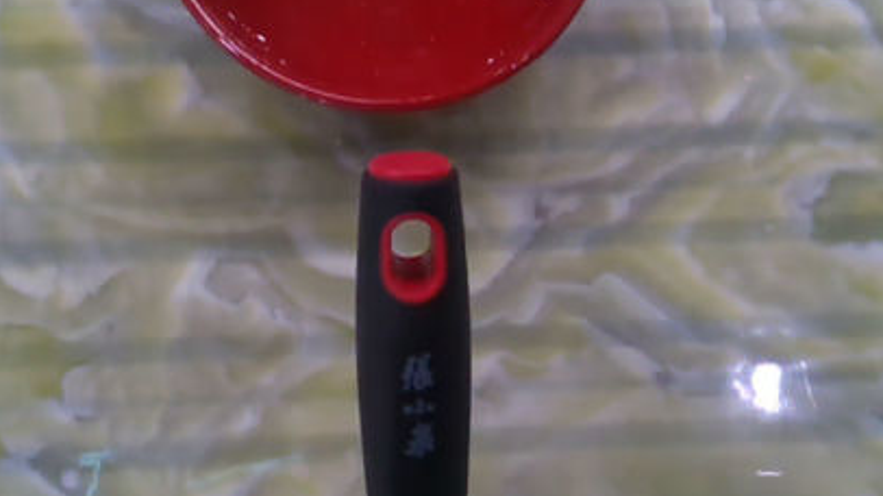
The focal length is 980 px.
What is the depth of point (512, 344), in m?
0.39
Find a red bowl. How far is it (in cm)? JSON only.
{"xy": [383, 14], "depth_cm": 39.1}
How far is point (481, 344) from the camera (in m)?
0.39
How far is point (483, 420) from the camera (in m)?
0.38
